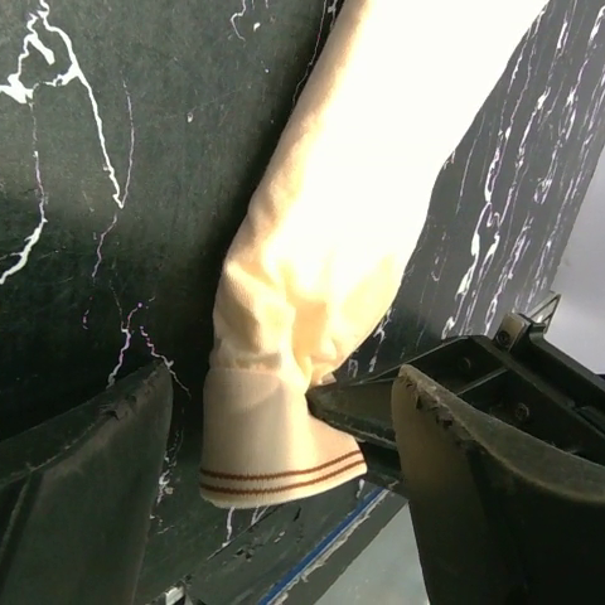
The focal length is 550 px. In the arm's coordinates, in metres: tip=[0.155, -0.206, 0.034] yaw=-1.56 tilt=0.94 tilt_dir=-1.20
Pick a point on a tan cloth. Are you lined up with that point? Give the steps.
Tan cloth: pixel (412, 62)
Spot straight below the gripper: (249, 357)
Gap right in the picture ≈ 0.077 m
Gap up in the picture ≈ 0.068 m
Picture right, in the arm's axes = (cos(yaw), sin(yaw)) = (cos(-1.56), sin(-1.56)) = (0.011, -1.000)
Picture up, in the arm's axes = (-sin(yaw), cos(yaw)) = (1.000, 0.011)
Move = gap right × picture right + gap up × picture up = 0.077 × (0.011, -1.000) + 0.068 × (1.000, 0.011) = (0.069, -0.076) m
Target = tip + move = (0.155, -0.206) + (0.069, -0.076) = (0.224, -0.282) m
Length of the move = √(0.069² + (-0.076)²) = 0.103 m
Lined up (within 0.02 m)? 0.103 ≥ 0.02, so no
